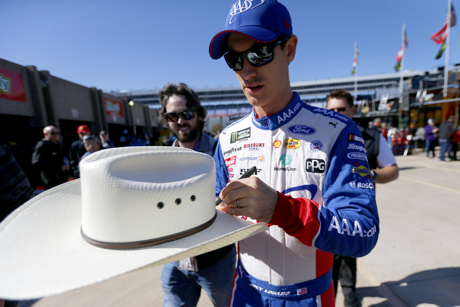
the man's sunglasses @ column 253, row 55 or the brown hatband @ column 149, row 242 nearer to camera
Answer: brown hatband
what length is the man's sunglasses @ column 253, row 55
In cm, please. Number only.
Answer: 14.2
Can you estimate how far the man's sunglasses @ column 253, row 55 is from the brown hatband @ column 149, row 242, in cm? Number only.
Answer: 39.0
